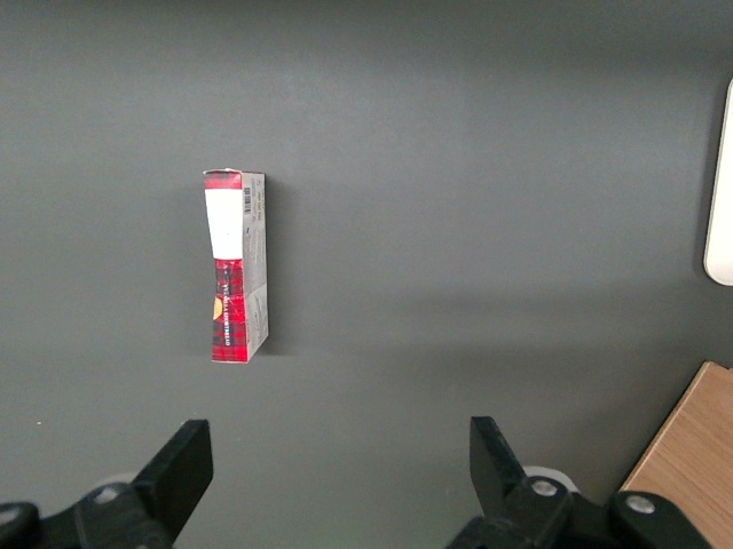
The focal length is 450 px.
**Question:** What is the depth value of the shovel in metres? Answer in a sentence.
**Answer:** I can't tell, because I don't see any shovel.

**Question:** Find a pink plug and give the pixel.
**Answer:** I can't answer that: there isn't a pink plug in the photo.

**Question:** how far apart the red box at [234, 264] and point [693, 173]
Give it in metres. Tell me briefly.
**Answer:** 0.540m or so.

